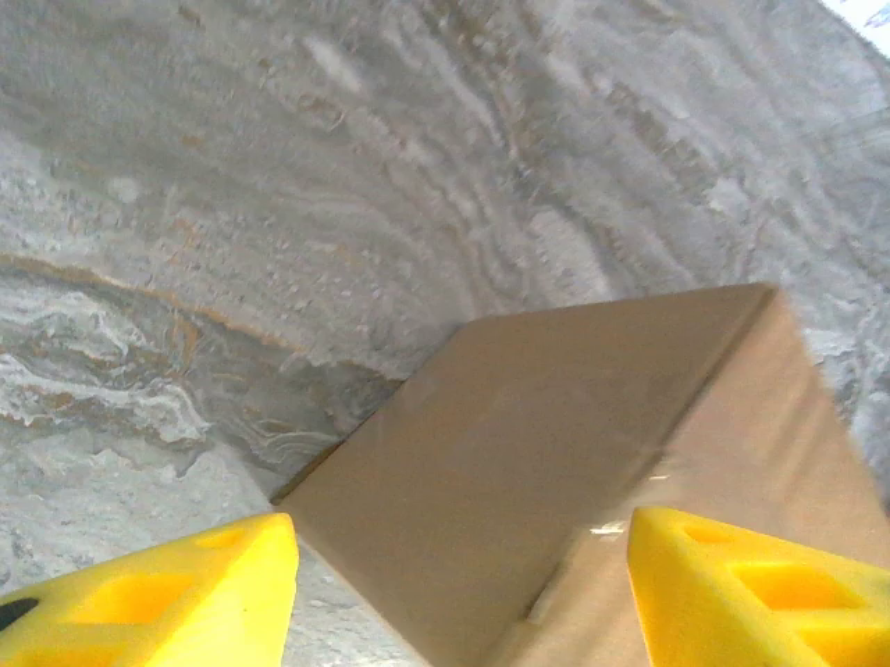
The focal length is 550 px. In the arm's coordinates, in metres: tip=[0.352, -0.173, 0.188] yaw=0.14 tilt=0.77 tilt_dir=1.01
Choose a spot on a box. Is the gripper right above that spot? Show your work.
Box: pixel (474, 506)
Going straight down, the gripper lands at: (254, 452)
Error right in the picture ~ 0.031 m
Error up in the picture ~ -0.004 m
Picture right, in the arm's axes = (cos(yaw), sin(yaw)) = (cos(0.14), sin(0.14)) = (0.990, 0.140)
Picture up, in the arm's axes = (-sin(yaw), cos(yaw)) = (-0.140, 0.990)
Move = error right * picture right + error up * picture up = 0.031 * (0.990, 0.140) + (-0.004) * (-0.140, 0.990) = (0.031, 0.000) m
Target = tip + move = (0.352, -0.173) + (0.031, 0.000) = (0.383, -0.173) m
Length of the move = sqrt(0.031**2 + 0.000**2) = 0.031 m
Lined up (within 0.02 m)? 0.031 >= 0.02, so no
